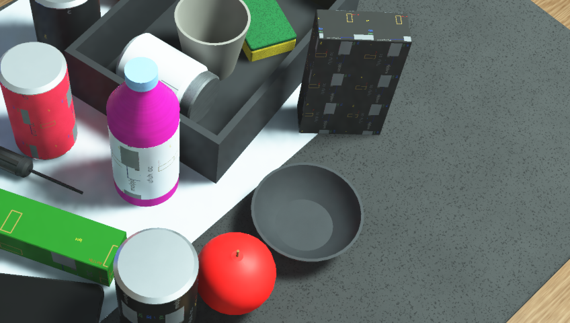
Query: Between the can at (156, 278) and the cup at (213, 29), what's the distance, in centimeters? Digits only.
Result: 37.3
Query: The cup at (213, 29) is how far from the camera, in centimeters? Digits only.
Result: 100.5
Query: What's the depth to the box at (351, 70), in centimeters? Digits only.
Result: 88.0
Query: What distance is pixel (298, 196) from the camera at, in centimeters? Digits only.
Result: 91.8
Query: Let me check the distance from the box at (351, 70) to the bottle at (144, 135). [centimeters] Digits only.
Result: 23.0
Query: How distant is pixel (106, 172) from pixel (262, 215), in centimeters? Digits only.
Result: 17.5
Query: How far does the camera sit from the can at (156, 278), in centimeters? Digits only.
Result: 73.4
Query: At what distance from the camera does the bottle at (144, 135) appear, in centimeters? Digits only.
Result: 79.0
